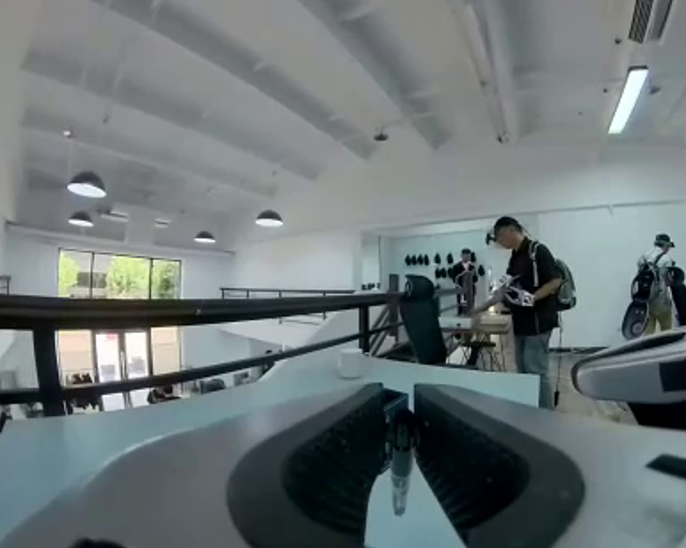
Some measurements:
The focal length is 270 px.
Pixel (310, 200) has a depth from the camera of 6.5 meters.
Pixel (374, 200) has a depth from the camera of 5.5 meters.
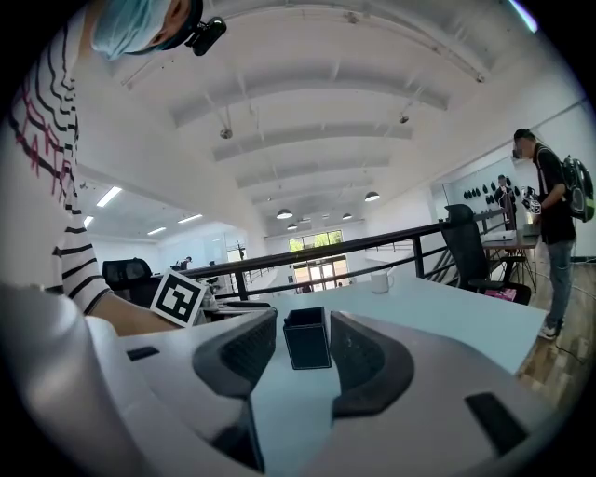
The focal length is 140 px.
Pixel (383, 172) has a depth from the camera of 5.2 meters.
Pixel (319, 173) has a depth from the camera of 4.9 meters.
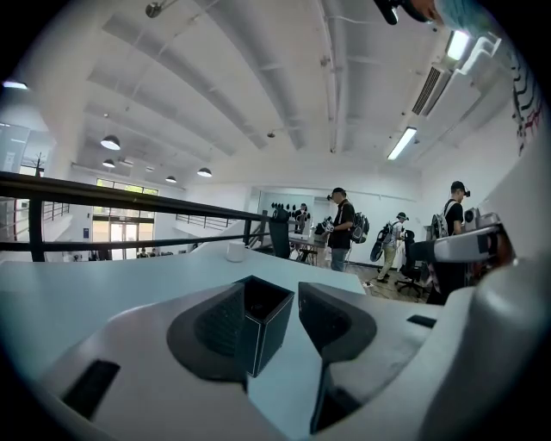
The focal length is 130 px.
Pixel (380, 212) has a depth from the camera of 3.5 meters.
Pixel (285, 203) has a depth from the camera of 5.9 meters.
